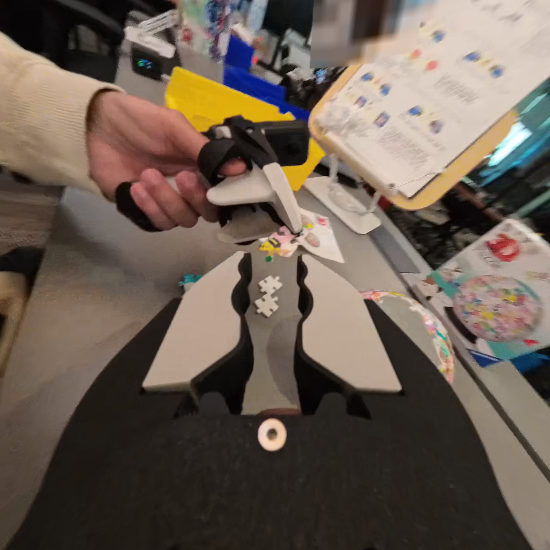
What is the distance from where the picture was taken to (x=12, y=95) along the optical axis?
16.6 centimetres

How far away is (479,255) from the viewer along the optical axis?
42.5 cm

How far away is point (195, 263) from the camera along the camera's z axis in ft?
1.000

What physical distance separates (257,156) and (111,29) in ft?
2.951

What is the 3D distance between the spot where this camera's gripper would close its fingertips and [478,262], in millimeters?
472

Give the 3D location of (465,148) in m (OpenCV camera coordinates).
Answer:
(0.352, -0.234, 0.427)

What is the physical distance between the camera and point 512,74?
0.409 meters

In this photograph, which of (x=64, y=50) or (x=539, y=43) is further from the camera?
(x=64, y=50)

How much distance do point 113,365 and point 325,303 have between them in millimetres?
72

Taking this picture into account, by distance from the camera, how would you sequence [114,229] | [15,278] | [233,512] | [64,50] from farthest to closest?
[64,50] → [114,229] → [15,278] → [233,512]

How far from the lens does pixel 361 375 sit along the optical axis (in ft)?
0.213

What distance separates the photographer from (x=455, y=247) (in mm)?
2721

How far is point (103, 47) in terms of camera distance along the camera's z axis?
155.2 centimetres

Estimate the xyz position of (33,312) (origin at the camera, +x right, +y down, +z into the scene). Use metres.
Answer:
(-0.208, 0.033, 0.199)

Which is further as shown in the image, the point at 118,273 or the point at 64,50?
the point at 64,50

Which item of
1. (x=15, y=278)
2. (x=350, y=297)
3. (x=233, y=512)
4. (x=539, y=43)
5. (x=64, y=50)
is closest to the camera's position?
(x=233, y=512)

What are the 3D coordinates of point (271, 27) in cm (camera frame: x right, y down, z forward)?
(-4.3, -296.2, 276.3)

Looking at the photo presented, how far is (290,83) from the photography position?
1021 millimetres

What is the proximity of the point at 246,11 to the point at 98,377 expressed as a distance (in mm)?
2297

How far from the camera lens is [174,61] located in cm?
87.0

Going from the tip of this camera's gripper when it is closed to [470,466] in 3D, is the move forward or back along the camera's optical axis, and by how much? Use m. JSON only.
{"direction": "back", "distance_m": 0.095}

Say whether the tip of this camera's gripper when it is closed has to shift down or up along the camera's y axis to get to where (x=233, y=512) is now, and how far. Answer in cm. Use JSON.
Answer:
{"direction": "down", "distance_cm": 5.1}

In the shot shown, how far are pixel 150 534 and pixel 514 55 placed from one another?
72.8cm

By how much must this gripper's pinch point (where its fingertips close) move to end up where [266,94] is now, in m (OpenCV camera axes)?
(-0.030, -0.657, 0.713)

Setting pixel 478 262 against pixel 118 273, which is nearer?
pixel 118 273

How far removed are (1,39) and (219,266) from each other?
0.843 feet

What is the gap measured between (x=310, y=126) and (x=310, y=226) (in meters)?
0.243
